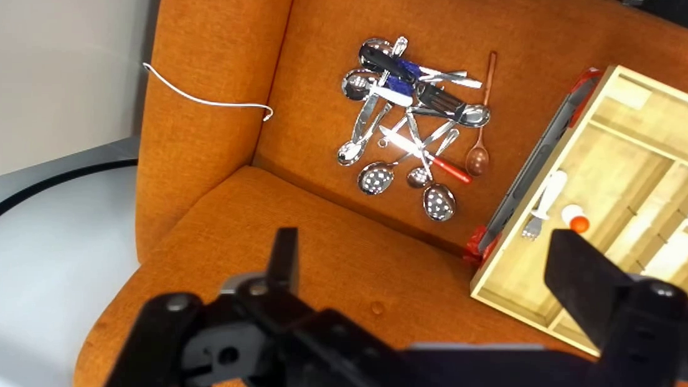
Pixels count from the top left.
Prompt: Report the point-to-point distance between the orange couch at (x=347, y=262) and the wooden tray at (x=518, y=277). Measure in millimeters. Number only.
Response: 321

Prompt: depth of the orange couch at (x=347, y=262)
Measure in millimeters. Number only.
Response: 875

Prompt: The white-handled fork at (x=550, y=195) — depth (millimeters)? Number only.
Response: 770

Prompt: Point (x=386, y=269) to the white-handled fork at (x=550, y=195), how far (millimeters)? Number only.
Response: 321

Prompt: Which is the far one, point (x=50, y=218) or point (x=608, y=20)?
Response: point (x=50, y=218)

